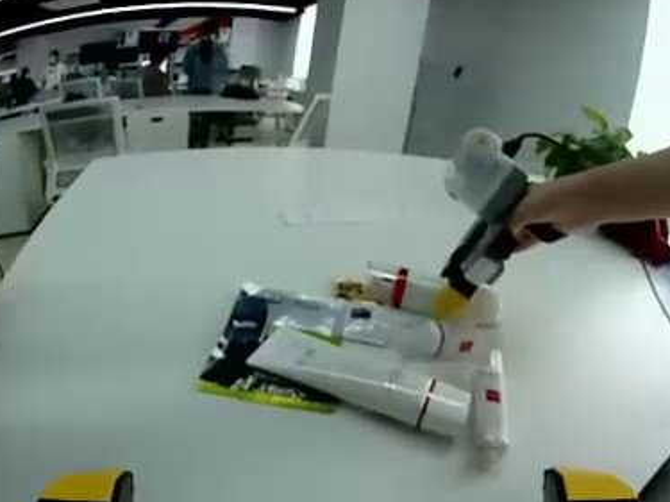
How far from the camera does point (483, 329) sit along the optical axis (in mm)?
370

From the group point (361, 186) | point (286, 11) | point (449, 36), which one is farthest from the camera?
point (286, 11)

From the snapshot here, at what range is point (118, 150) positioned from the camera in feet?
5.297

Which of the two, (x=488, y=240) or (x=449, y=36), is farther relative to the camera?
(x=449, y=36)

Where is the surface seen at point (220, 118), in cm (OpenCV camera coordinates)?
(-103.2, -123.2, 322.0)

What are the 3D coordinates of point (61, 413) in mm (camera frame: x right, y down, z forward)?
(-229, 125, 232)

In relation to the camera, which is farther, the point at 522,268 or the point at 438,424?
the point at 522,268

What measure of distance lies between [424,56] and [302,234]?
3.698 m

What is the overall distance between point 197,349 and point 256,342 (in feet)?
0.189

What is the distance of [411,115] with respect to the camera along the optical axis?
12.291ft

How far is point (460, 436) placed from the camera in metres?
0.274

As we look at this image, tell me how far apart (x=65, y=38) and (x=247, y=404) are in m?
5.643

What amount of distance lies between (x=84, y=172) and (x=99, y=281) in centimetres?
61.3

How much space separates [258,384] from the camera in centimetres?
29.9

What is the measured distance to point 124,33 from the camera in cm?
383.3

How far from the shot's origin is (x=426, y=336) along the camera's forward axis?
357 millimetres

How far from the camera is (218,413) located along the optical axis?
0.884 ft

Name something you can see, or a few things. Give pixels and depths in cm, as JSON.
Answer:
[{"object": "round white table", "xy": [117, 322], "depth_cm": 34.6}, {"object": "plant", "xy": [585, 152], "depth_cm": 87.1}]
